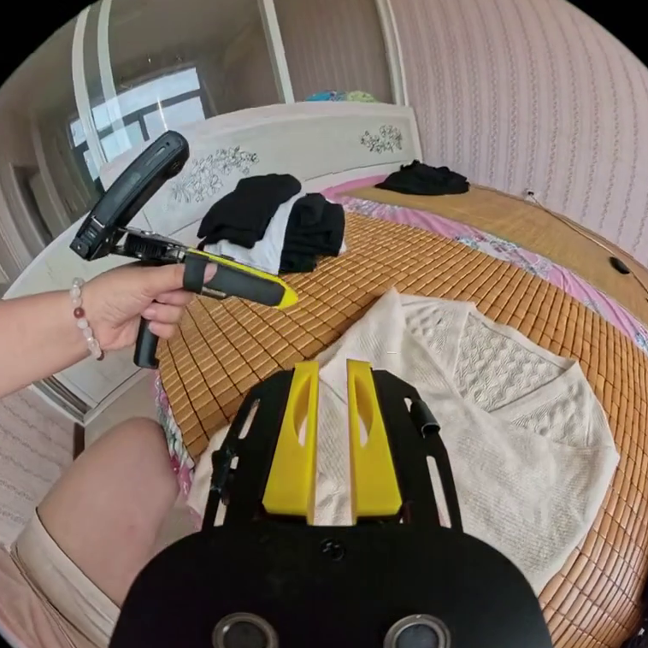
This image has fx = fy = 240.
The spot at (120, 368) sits 1162 mm from the camera.
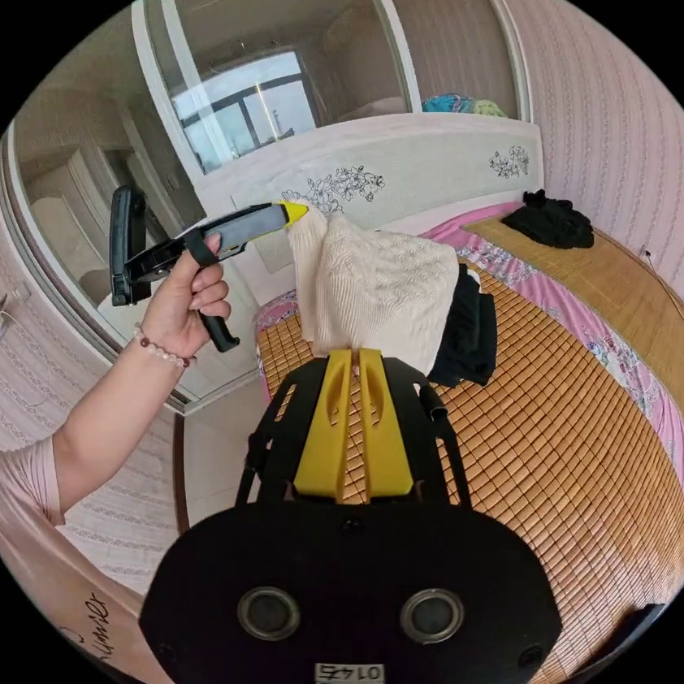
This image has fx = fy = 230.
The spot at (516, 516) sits 289 mm from the camera.
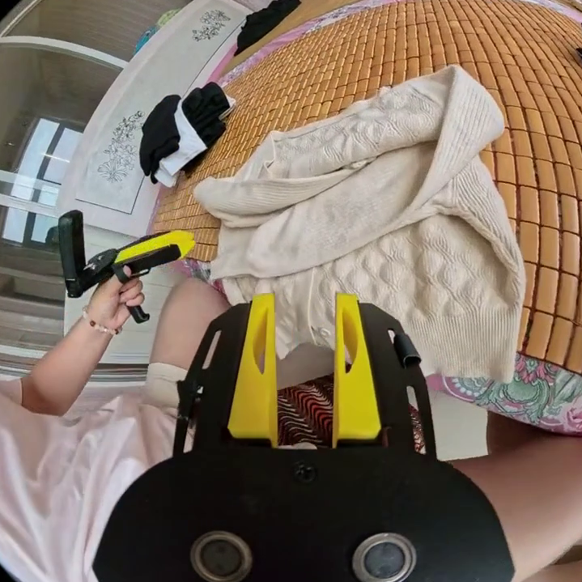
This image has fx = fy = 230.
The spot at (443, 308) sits 197 mm from the camera.
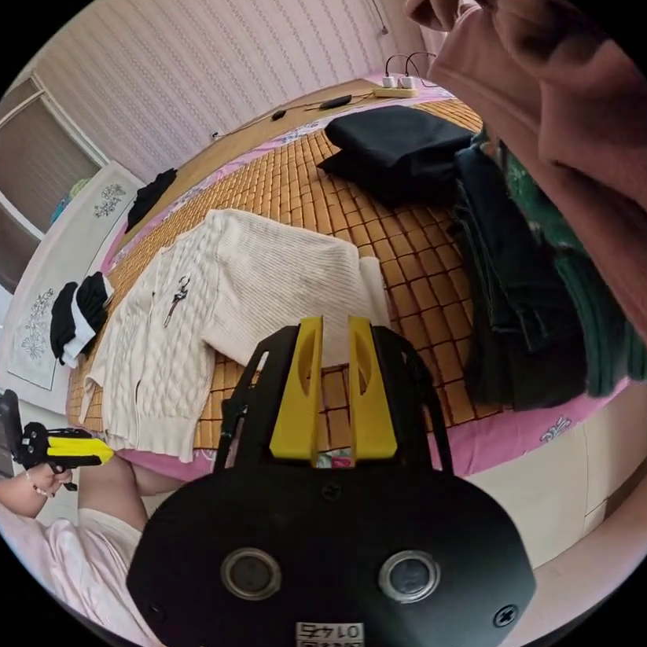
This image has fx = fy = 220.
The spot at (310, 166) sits 498 mm from the camera.
